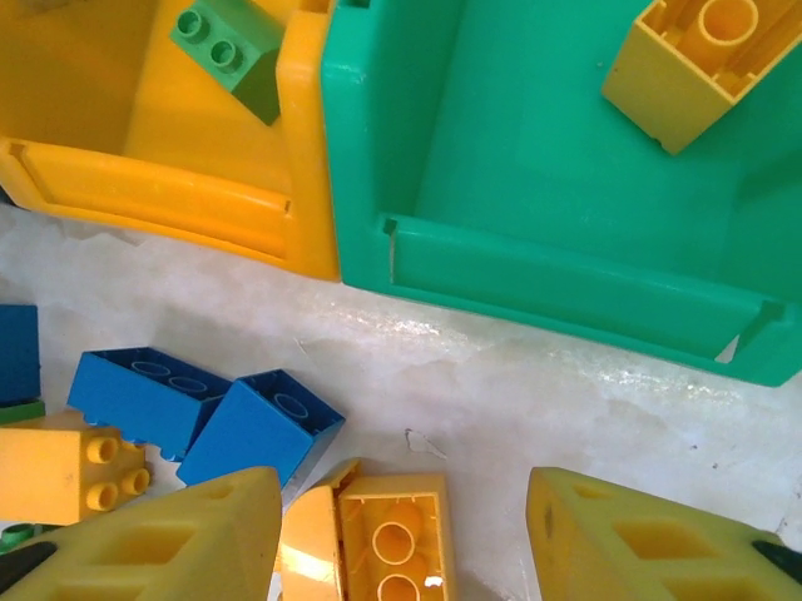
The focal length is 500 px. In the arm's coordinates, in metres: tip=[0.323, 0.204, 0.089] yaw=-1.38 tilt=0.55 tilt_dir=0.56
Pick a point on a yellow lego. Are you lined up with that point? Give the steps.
Yellow lego: at (694, 55)
Going straight down, the gripper lands at: (452, 421)
Gap right in the picture: about 0.067 m
Gap up in the picture: about 0.100 m
Picture right, in the arm's axes = (cos(yaw), sin(yaw)) = (cos(-1.38), sin(-1.38)) = (0.190, -0.982)
Picture up, in the arm's axes = (-sin(yaw), cos(yaw)) = (0.982, 0.190)
Move = gap right * picture right + gap up * picture up = 0.067 * (0.190, -0.982) + 0.100 * (0.982, 0.190) = (0.111, -0.047) m
Goal = tip + move = (0.323, 0.204) + (0.111, -0.047) = (0.434, 0.157) m
Length of the move = sqrt(0.111^2 + (-0.047)^2) = 0.121 m
Lined up (within 0.02 m)? 0.121 >= 0.02, so no
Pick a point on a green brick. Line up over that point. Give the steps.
Green brick: at (229, 36)
Going straight down, the gripper lands at: (452, 421)
Gap right in the picture: about -0.064 m
Gap up in the picture: about 0.125 m
Picture right, in the arm's axes = (cos(yaw), sin(yaw)) = (cos(-1.38), sin(-1.38)) = (0.190, -0.982)
Picture up, in the arm's axes = (-sin(yaw), cos(yaw)) = (0.982, 0.190)
Move = gap right * picture right + gap up * picture up = -0.064 * (0.190, -0.982) + 0.125 * (0.982, 0.190) = (0.111, 0.087) m
Goal = tip + move = (0.323, 0.204) + (0.111, 0.087) = (0.434, 0.291) m
Length of the move = sqrt(0.111^2 + 0.087^2) = 0.141 m
Lined up to begin with (within 0.02 m)? 0.141 >= 0.02, so no
